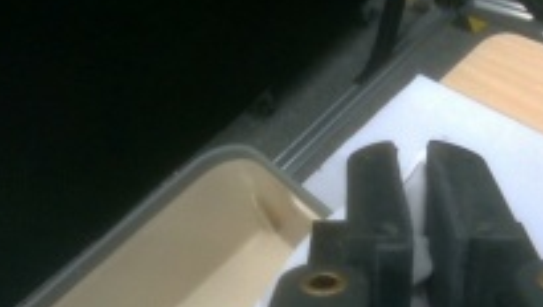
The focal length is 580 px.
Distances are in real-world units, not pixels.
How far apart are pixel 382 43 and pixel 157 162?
26.05 inches

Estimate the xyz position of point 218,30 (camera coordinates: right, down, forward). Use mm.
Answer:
(-117, -286, 1366)

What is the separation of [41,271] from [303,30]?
0.85 metres

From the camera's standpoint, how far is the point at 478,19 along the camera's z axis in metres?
1.51

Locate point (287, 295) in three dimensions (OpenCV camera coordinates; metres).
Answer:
(0.002, 0.017, 0.069)

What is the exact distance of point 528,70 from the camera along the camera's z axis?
1.561 ft

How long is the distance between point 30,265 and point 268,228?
42.05 inches

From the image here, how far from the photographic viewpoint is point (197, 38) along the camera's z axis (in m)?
1.34

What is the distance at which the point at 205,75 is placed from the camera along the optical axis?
140.1 cm

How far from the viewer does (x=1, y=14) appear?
1.10m

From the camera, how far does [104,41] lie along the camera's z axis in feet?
4.02

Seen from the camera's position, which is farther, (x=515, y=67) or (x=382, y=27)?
(x=382, y=27)

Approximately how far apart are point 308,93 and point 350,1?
0.28m

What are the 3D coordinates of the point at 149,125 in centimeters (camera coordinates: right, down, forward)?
(-27.2, -6.4, 137.6)

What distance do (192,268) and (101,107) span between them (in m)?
0.92

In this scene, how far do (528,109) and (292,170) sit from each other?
1.03 metres

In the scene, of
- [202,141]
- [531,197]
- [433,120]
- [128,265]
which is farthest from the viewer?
[202,141]

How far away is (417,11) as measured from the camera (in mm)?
1654

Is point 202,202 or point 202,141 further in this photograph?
point 202,141

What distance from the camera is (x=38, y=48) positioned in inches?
45.57

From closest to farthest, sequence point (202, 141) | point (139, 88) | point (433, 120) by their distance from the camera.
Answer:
point (433, 120), point (139, 88), point (202, 141)

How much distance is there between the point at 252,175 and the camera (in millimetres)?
415

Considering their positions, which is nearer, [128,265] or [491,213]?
[491,213]
